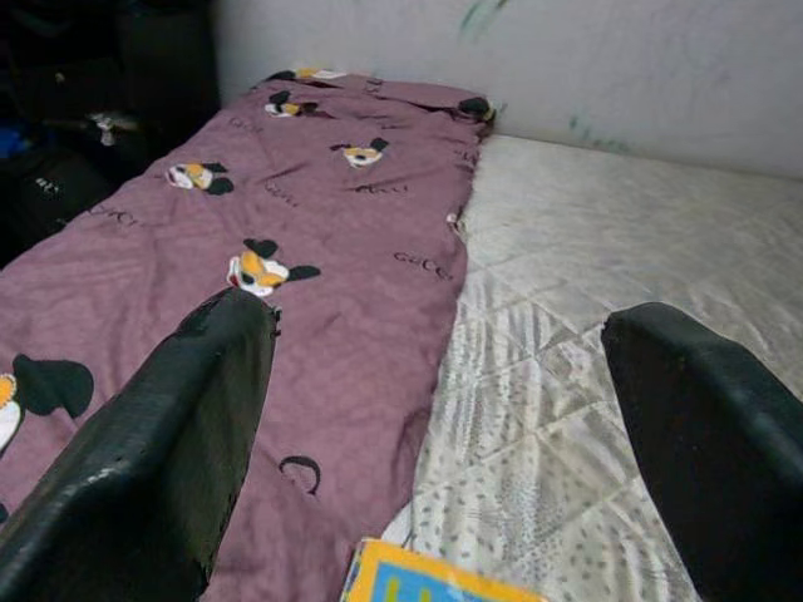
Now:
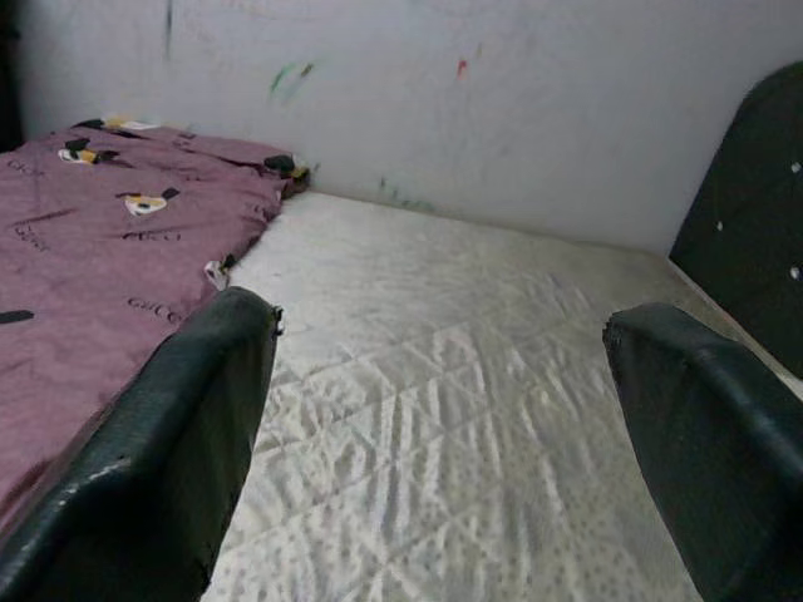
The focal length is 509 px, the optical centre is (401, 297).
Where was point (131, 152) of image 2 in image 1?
[328, 102]
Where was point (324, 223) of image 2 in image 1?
[525, 169]
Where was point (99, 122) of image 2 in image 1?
[290, 73]
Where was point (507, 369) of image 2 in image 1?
[782, 327]
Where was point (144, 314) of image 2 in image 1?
[415, 268]
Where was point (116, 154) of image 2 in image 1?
[316, 106]
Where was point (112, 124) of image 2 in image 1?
[304, 75]
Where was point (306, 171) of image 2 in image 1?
[494, 112]
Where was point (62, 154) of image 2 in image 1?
[268, 109]
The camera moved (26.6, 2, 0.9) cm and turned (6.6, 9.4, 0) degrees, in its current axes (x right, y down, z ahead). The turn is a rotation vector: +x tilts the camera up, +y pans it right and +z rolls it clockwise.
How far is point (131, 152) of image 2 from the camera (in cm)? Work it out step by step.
Match in image 1: (328, 102)
Lens distortion: small
Without the rotation = (328, 102) rotated by (-6.6, -9.4, 0) degrees = (244, 161)
Parallax in x = 244 − 131 = 113 px
Pixels from centre = 244 − 401 = -157 px
Depth = (focal length × move right − pixels from centre × move ahead) / parallax = (509 × 26.6 − (-157) × 0.9) / 113 = (13539.4 − (-141.3)) / 113 = 13680.7 / 113 = 121.1 cm
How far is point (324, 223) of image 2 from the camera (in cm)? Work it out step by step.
Match in image 1: (525, 169)
Lens distortion: small
Without the rotation = (525, 169) rotated by (-6.6, -9.4, 0) degrees = (437, 232)
Parallax in x = 437 − 324 = 113 px
Pixels from centre = 437 − 401 = 36 px
Depth = (focal length × move right − pixels from centre × move ahead) / parallax = (509 × 26.6 − 36 × 0.9) / 113 = (13539.4 − 32.4) / 113 = 13507 / 113 = 119.5 cm
